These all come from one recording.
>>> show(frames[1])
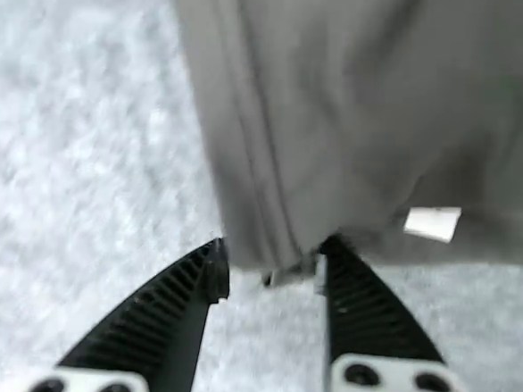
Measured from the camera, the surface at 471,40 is one hundred seven millimetres away.
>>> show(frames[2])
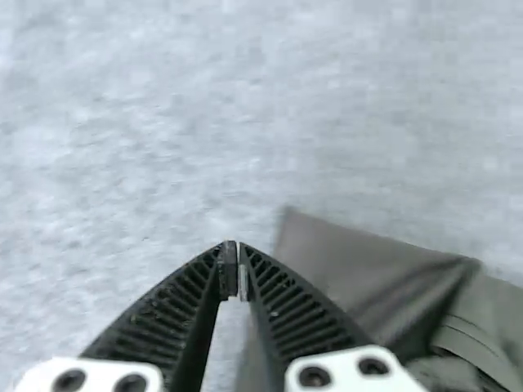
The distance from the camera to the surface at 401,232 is two hundred nineteen millimetres.
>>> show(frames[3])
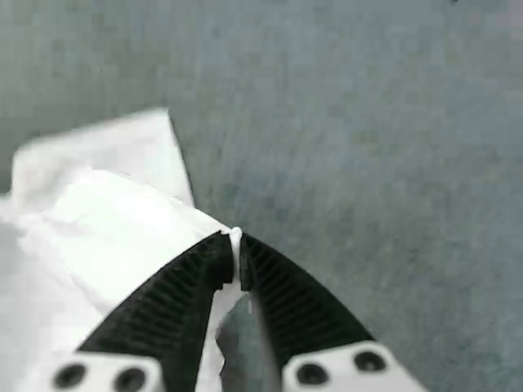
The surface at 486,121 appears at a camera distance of three hundred forty-two millimetres.
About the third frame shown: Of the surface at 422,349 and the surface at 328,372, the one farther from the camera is the surface at 422,349.
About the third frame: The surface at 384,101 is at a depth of three hundred twenty-nine millimetres.
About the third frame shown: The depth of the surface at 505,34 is three hundred sixty-eight millimetres.
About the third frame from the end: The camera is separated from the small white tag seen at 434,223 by one hundred thirty-one millimetres.
